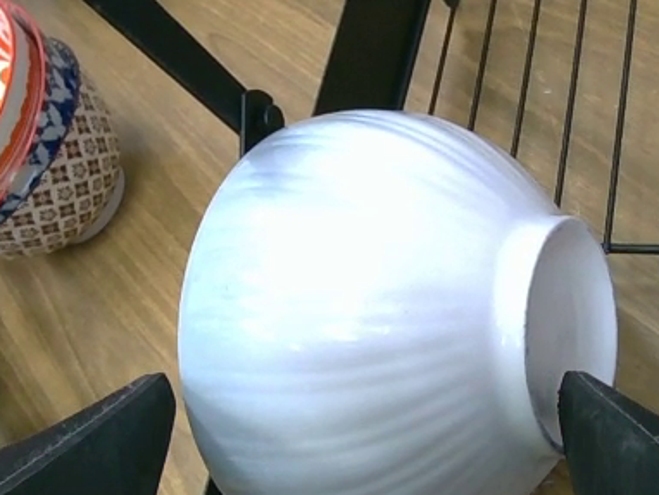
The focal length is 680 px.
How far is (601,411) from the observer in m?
0.115

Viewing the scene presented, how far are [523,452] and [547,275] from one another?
36mm

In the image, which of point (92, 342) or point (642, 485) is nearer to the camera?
point (642, 485)

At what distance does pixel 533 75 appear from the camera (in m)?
0.275

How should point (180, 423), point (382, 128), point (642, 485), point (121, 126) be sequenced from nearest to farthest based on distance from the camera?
point (642, 485) < point (382, 128) < point (180, 423) < point (121, 126)

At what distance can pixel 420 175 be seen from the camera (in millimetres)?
136

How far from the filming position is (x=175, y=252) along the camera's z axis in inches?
13.16

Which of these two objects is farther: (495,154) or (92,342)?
(92,342)

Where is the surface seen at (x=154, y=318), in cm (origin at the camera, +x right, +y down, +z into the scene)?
(-8.1, 3.4, 32.4)

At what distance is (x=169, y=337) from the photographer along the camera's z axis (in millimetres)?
313

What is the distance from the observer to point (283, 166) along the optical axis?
0.142 meters

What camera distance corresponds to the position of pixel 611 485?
0.352 ft

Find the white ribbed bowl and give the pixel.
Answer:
(368, 332)

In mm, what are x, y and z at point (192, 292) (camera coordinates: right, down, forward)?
(-27, 9, 138)

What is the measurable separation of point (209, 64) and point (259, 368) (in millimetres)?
78

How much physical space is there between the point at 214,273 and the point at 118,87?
1.025 feet

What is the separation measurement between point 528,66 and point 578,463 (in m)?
0.192

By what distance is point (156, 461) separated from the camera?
141 mm
